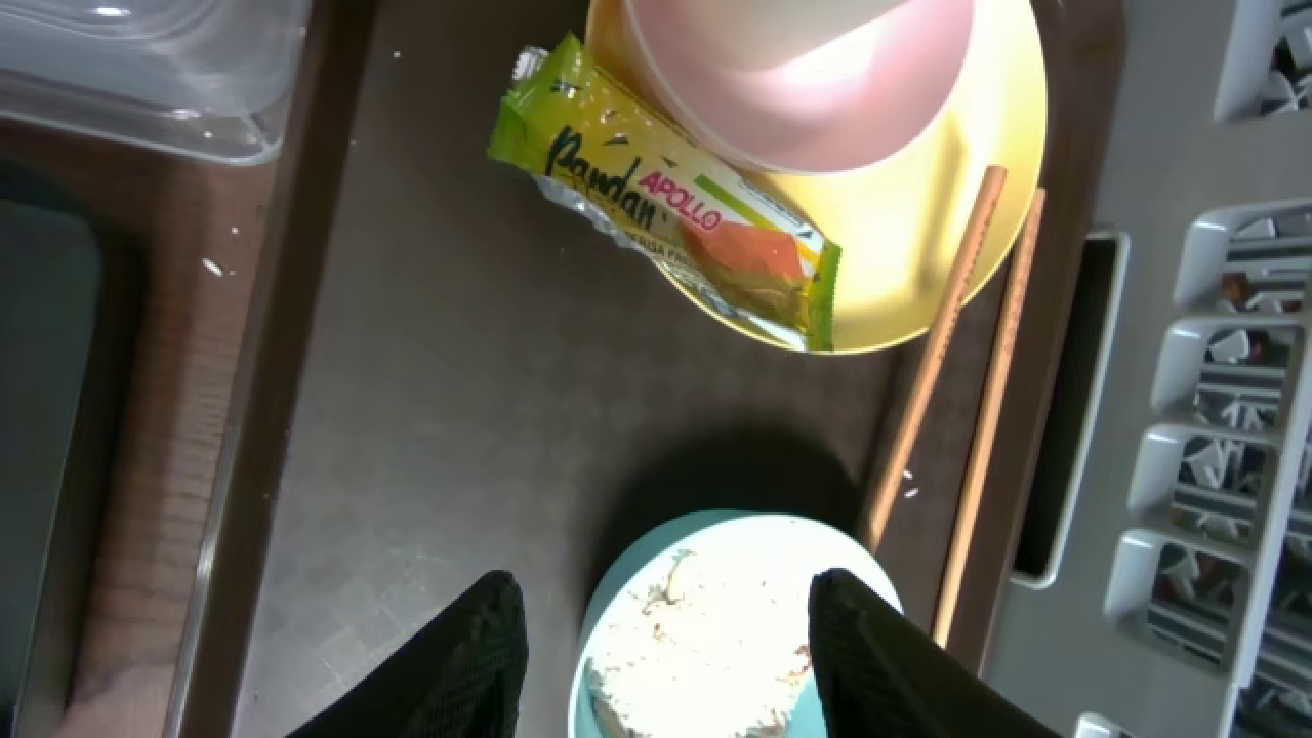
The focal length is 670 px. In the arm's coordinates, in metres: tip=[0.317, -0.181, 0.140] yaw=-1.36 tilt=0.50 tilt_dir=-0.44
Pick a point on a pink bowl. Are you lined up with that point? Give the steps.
Pink bowl: at (812, 115)
Where the gripper would land: (528, 438)
Gap right in the image ≈ 0.086 m
Gap up in the image ≈ 0.109 m
Image right, in the arm's axes = (cos(yaw), sin(yaw)) = (cos(-1.36), sin(-1.36)) = (0.209, -0.978)
Image up, in the arm's axes = (-sin(yaw), cos(yaw)) = (0.978, 0.209)
Move = gap right * image right + gap up * image up = 0.086 * (0.209, -0.978) + 0.109 * (0.978, 0.209) = (0.125, -0.061) m
Target = tip + move = (0.317, -0.181) + (0.125, -0.061) = (0.442, -0.242) m
Distance to move = sqrt(0.125^2 + (-0.061)^2) = 0.139 m
Lined up (within 0.02 m)? 0.139 >= 0.02, so no
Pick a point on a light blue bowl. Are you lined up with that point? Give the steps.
Light blue bowl: at (689, 531)
Where the gripper would land: (528, 438)
Gap right in the image ≈ 0.051 m
Gap up in the image ≈ -0.029 m
Image right, in the arm's axes = (cos(yaw), sin(yaw)) = (cos(-1.36), sin(-1.36)) = (0.209, -0.978)
Image up, in the arm's axes = (-sin(yaw), cos(yaw)) = (0.978, 0.209)
Move = gap right * image right + gap up * image up = 0.051 * (0.209, -0.978) + (-0.029) * (0.978, 0.209) = (-0.018, -0.056) m
Target = tip + move = (0.317, -0.181) + (-0.018, -0.056) = (0.299, -0.237) m
Distance to move = sqrt((-0.018)^2 + (-0.056)^2) = 0.059 m
Lined up (within 0.02 m)? 0.059 >= 0.02, so no
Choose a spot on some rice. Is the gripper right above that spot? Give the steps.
Rice: at (700, 665)
Where the gripper would land: (528, 438)
Gap right in the image ≈ 0.061 m
Gap up in the image ≈ -0.086 m
Image right, in the arm's axes = (cos(yaw), sin(yaw)) = (cos(-1.36), sin(-1.36)) = (0.209, -0.978)
Image up, in the arm's axes = (-sin(yaw), cos(yaw)) = (0.978, 0.209)
Move = gap right * image right + gap up * image up = 0.061 * (0.209, -0.978) + (-0.086) * (0.978, 0.209) = (-0.071, -0.078) m
Target = tip + move = (0.317, -0.181) + (-0.071, -0.078) = (0.246, -0.259) m
Distance to move = sqrt((-0.071)^2 + (-0.078)^2) = 0.105 m
Lined up (within 0.02 m)? 0.105 >= 0.02, so no
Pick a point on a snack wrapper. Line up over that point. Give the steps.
Snack wrapper: at (618, 165)
Where the gripper would land: (528, 438)
Gap right in the image ≈ 0.023 m
Gap up in the image ≈ 0.090 m
Image right, in the arm's axes = (cos(yaw), sin(yaw)) = (cos(-1.36), sin(-1.36)) = (0.209, -0.978)
Image up, in the arm's axes = (-sin(yaw), cos(yaw)) = (0.978, 0.209)
Move = gap right * image right + gap up * image up = 0.023 * (0.209, -0.978) + 0.090 * (0.978, 0.209) = (0.093, -0.004) m
Target = tip + move = (0.317, -0.181) + (0.093, -0.004) = (0.410, -0.185) m
Distance to move = sqrt(0.093^2 + (-0.004)^2) = 0.093 m
Already lined up (within 0.02 m)? 0.093 >= 0.02, so no
